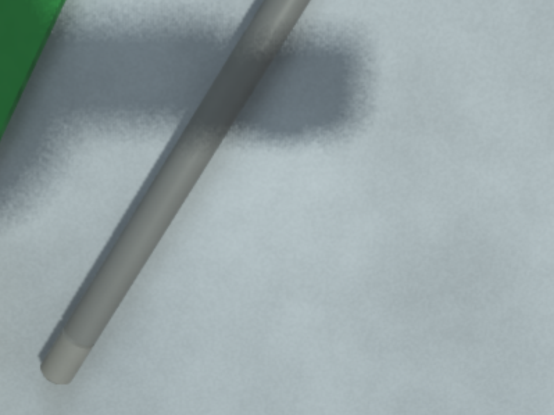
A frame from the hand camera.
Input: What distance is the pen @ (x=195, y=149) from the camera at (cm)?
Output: 17.9 centimeters.
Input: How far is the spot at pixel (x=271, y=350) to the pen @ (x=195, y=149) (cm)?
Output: 5.6 centimeters.
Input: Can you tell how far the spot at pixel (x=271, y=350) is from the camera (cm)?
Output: 20.3 centimeters.
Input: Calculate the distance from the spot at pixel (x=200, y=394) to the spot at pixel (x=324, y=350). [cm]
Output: 3.3 centimeters.
